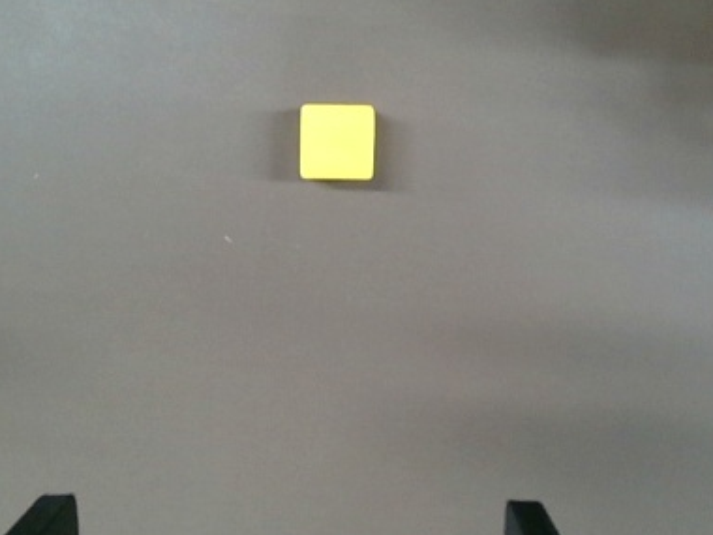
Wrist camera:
check: width of the yellow block located at [334, 130] < 9cm? Answer: yes
